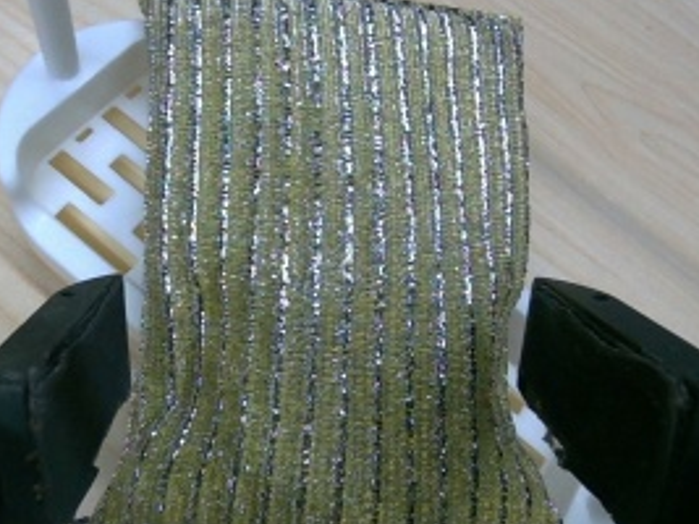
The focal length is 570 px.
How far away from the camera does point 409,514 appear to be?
87 mm

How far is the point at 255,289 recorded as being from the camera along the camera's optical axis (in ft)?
0.283

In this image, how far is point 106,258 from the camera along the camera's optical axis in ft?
0.412

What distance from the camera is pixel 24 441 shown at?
0.059 metres

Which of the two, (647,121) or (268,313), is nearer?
(268,313)

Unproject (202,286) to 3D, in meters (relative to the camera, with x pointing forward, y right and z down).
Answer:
(0.087, -0.023, 0.004)

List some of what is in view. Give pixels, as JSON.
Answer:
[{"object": "yellow-green glittery sponge", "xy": [336, 276]}]

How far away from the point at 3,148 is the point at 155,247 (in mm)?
57

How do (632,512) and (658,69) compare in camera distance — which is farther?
(658,69)

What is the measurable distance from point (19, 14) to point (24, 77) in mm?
49

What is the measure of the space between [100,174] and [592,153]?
0.508ft

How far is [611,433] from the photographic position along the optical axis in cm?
7.7

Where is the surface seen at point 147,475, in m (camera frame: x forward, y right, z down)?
(0.085, -0.031, 0.033)

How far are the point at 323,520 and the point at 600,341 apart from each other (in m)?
0.046

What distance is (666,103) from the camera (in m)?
0.216

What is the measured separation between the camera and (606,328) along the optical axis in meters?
0.080

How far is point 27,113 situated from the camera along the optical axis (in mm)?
118

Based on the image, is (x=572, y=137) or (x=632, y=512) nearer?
(x=632, y=512)
